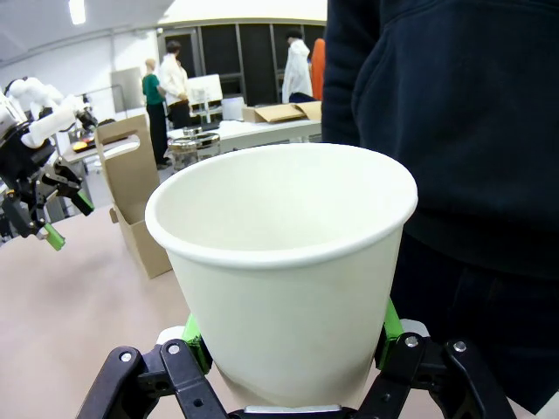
Operator: Judging by depth only, is the surface at (261,44) nearer to the viewer than the surface at (167,84)?
Robot: no
Operator: How far is the surface at (167,84) to the surface at (261,44)?
Robot: 338 centimeters
Operator: what depth is the surface at (132,123) at
Robot: 45 centimeters
Operator: Which object, the surface at (261,24) or the surface at (46,72), has more distance to the camera?
Robot: the surface at (261,24)
Operator: Give the depth of the surface at (165,282) relative to the camera.
Robot: 43 centimeters
